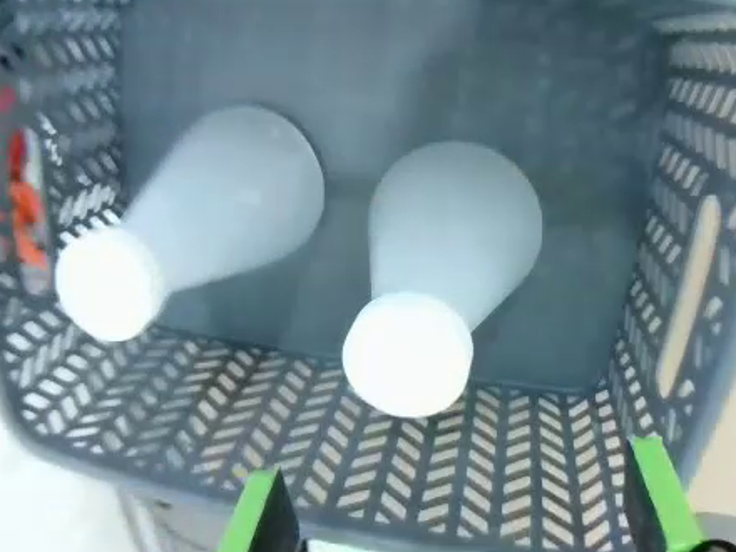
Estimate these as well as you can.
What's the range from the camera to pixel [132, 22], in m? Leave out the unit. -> 0.294
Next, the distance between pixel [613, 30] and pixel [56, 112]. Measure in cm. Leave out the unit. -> 26.8
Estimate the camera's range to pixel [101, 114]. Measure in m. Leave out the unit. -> 0.300
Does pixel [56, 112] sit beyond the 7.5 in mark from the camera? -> Yep
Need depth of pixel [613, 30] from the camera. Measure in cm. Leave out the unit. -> 24.7
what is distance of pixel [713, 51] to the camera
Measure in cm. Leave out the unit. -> 19.0
